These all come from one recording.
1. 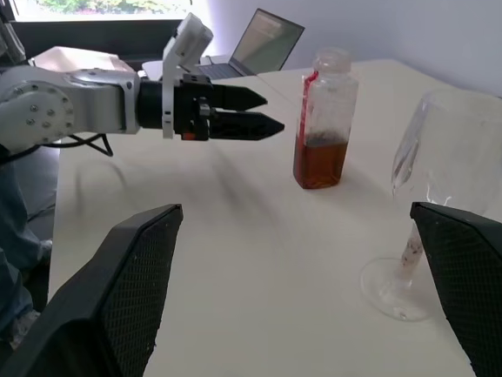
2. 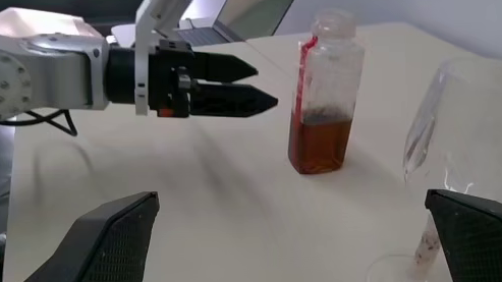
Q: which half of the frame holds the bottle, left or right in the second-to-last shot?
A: Right.
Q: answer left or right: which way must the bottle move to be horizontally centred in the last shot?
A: Left.
